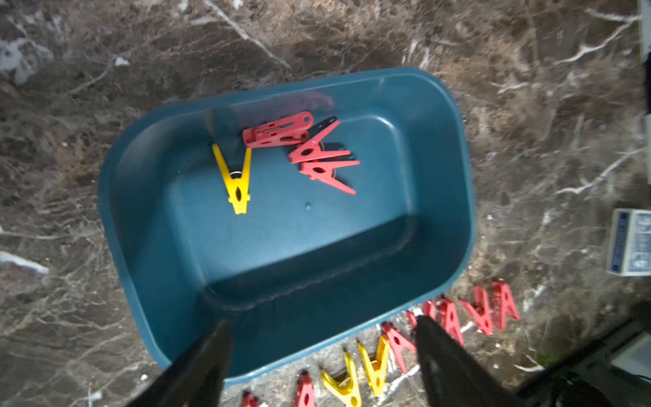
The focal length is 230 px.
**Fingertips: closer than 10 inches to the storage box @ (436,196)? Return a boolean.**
True

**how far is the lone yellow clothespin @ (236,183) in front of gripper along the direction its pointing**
Roughly 109 millimetres ahead of the tips.

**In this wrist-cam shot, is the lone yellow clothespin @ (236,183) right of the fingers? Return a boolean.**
False

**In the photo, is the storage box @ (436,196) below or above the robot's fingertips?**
The storage box @ (436,196) appears above the robot's fingertips in the photo.

